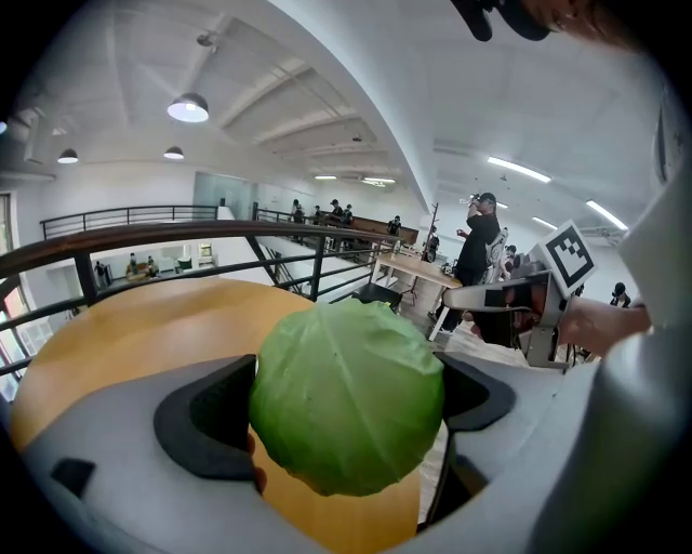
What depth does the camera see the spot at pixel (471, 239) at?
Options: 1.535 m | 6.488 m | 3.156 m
1.535 m
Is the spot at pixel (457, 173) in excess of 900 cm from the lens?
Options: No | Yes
No
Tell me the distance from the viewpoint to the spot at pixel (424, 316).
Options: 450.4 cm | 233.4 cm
233.4 cm
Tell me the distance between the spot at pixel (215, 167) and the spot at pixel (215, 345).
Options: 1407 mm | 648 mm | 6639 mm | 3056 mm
6639 mm
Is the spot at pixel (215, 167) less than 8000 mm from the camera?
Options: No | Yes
Yes
